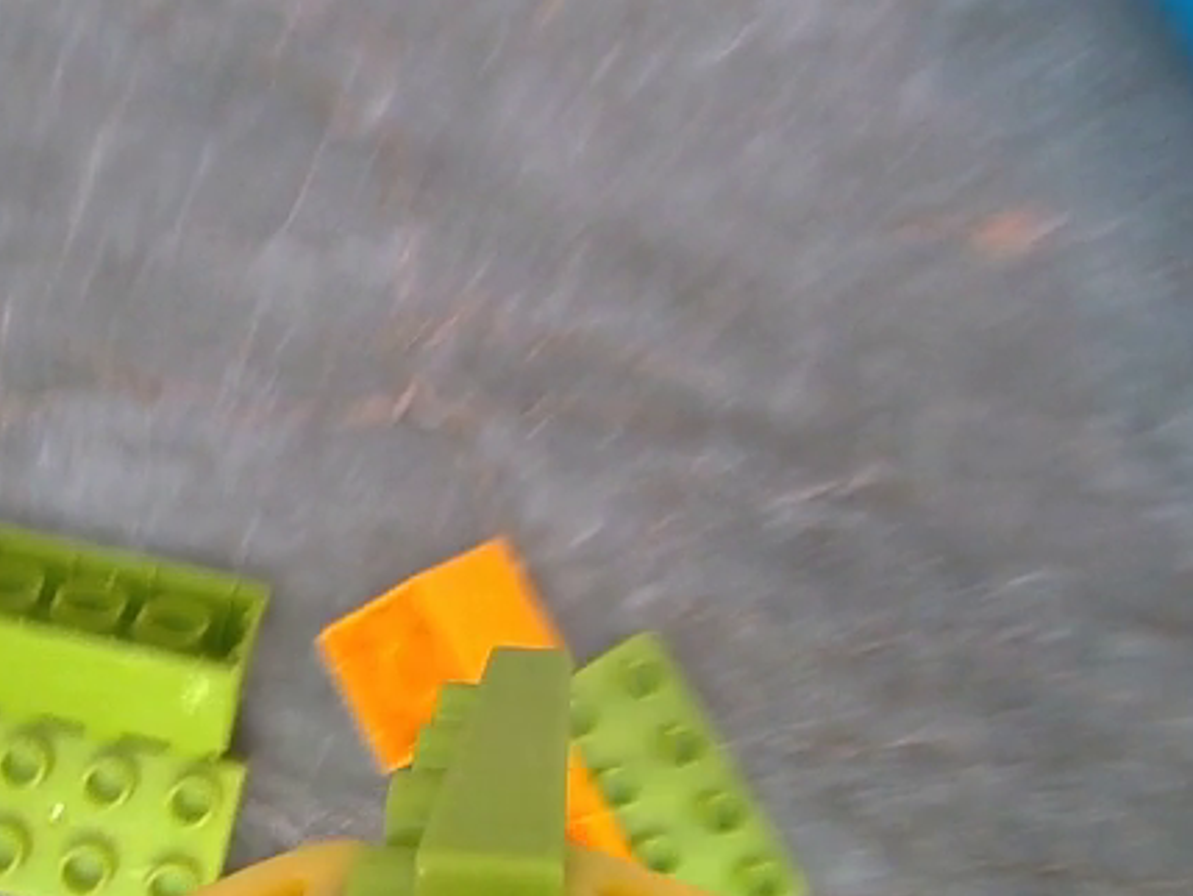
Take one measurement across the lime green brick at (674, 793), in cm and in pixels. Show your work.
True span ≈ 2.6 cm
Endpoints: (622, 825), (730, 761)
Span in the image = √((730 - 622)² + (825 - 761)²) = 126 px
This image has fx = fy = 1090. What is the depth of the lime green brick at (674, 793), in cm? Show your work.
Distance from the camera = focal length × true span / span in the image = 1090 × 2.6 / 126 = 22.5 cm
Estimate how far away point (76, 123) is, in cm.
24.3
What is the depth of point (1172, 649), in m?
0.25
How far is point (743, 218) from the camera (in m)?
0.26
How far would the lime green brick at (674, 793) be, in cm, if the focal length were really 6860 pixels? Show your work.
Distance from the camera = focal length × true span / span in the image = 6860 × 2.6 / 126 = 141.6 cm
